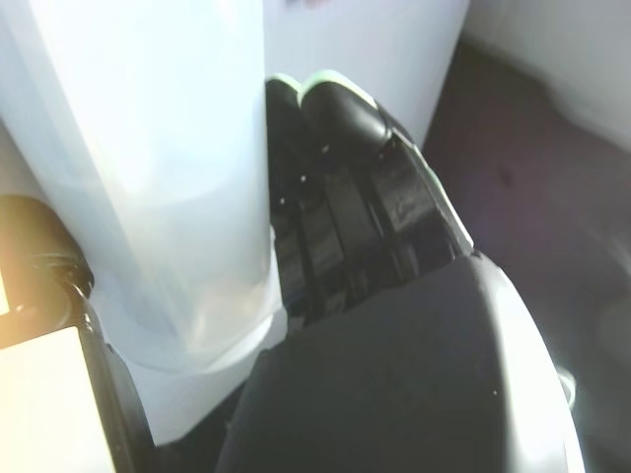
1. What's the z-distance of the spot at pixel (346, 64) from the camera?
Approximately 24.6 centimeters
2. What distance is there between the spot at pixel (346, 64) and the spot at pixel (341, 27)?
Approximately 3.2 centimeters
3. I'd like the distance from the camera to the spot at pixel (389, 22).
Approximately 25.1 centimeters
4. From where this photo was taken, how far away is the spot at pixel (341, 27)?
Approximately 21.5 centimeters
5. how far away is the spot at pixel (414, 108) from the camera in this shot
Approximately 40.5 centimeters
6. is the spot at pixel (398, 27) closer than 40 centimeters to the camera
Yes
